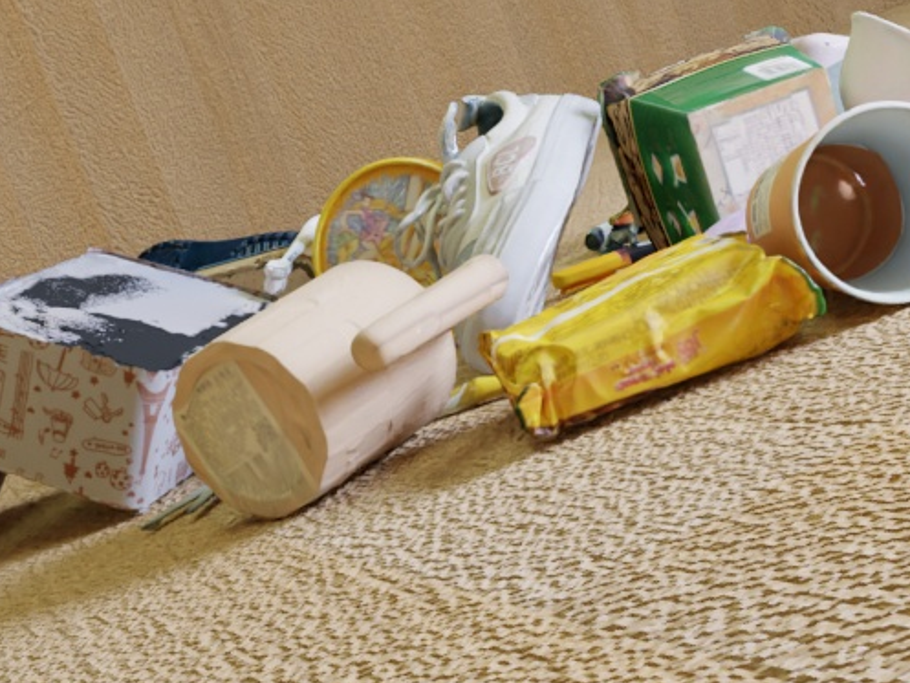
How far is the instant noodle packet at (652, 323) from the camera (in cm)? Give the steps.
Opposite edges: (506, 395), (795, 263)
Physical size parallel to the image plane ≈ 12.9 cm
Size in pixels = √((795 - 506)² + (395 - 263)²) = 318 px
Focal length ≈ 1680 px
Distance from the camera = focal length × physical size / size in pixels = 1680 × 12.9 / 318 = 68.2 cm
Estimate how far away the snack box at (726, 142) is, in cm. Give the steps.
Opposite edges: (617, 168), (836, 95)
Physical size parallel to the image plane ≈ 12.4 cm
Size in pixels = √((836 - 617)² + (168 - 95)²) = 231 px
Distance from the camera = focal length × physical size / size in pixels = 1680 × 12.4 / 231 = 90.2 cm
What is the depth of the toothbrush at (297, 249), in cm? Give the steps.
Opposite edges: (320, 213), (270, 297)
Physical size parallel to the image plane ≈ 6.0 cm
Size in pixels = √((320 - 270)² + (297 - 213)²) = 98 px
Distance from the camera = focal length × physical size / size in pixels = 1680 × 6.0 / 98 = 102.9 cm
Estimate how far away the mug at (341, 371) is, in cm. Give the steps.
Opposite edges: (188, 464), (506, 267)
Physical size parallel to the image plane ≈ 15.9 cm
Size in pixels = √((506 - 188)² + (464 - 267)²) = 374 px
Distance from the camera = focal length × physical size / size in pixels = 1680 × 15.9 / 374 = 71.4 cm
